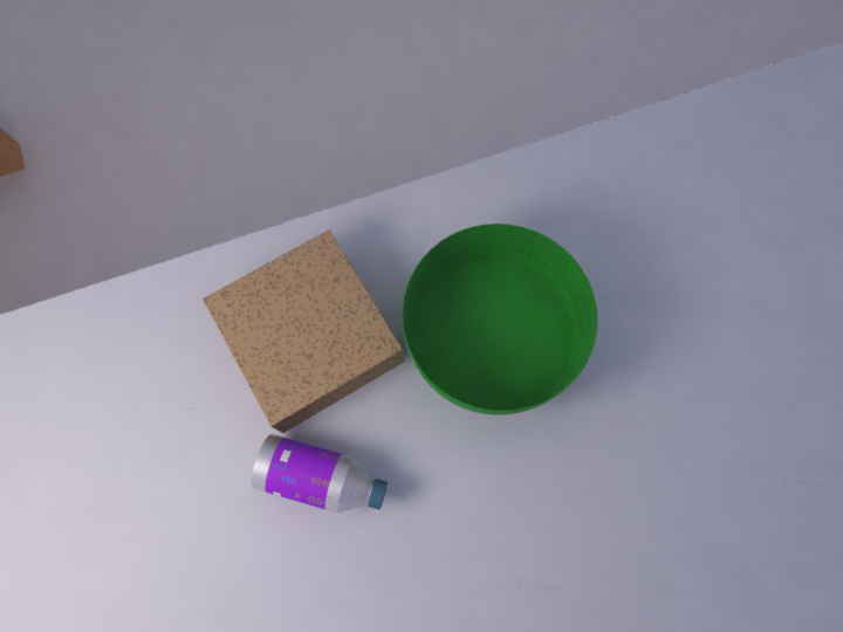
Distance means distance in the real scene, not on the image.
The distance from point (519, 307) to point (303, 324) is 249 millimetres.
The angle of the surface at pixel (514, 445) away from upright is 90°.
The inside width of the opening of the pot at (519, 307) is 203 millimetres.
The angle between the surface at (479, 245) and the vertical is 9°.
